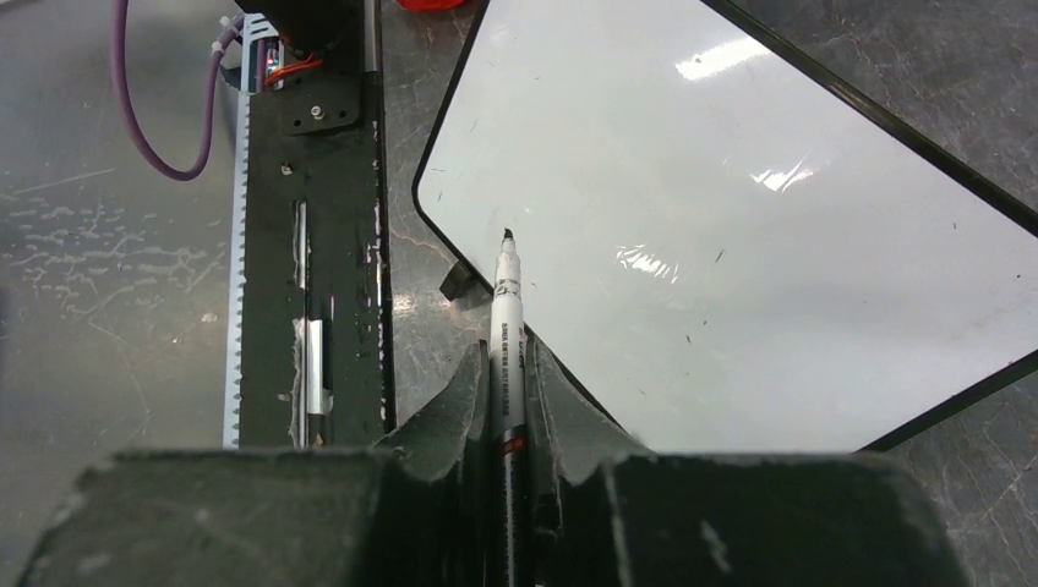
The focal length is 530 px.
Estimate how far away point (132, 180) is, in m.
0.458
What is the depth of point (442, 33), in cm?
43.9
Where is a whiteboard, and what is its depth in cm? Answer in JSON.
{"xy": [780, 287], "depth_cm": 23.5}
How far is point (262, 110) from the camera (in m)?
0.449
